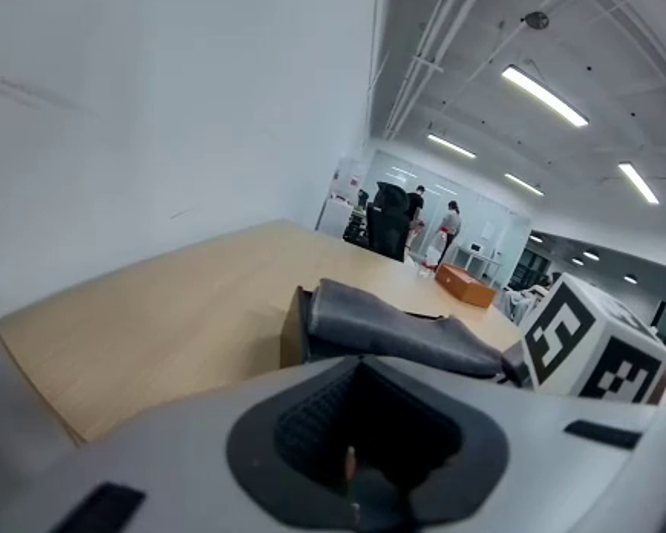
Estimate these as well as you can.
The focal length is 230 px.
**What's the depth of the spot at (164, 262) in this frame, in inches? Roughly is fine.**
15 in

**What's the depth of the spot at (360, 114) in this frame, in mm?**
2130 mm

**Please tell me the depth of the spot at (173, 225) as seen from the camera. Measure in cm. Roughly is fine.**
41 cm

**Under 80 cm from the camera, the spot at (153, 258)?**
yes

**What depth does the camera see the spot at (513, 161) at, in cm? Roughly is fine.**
363 cm

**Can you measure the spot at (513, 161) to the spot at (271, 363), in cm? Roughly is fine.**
552 cm

